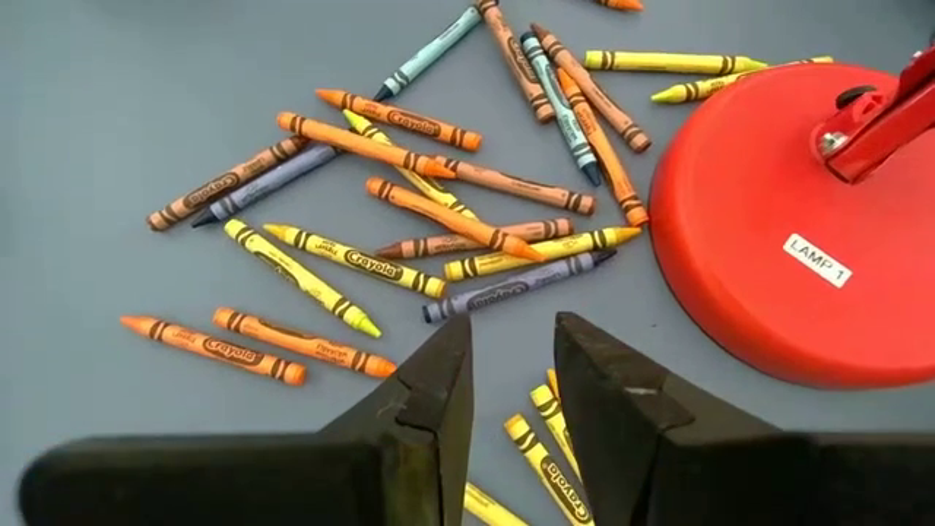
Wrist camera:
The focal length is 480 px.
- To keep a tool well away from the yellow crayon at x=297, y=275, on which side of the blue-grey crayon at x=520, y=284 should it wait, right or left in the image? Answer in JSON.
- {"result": "right"}
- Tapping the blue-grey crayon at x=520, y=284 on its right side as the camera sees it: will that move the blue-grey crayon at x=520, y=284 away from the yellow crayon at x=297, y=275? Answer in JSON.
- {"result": "no"}
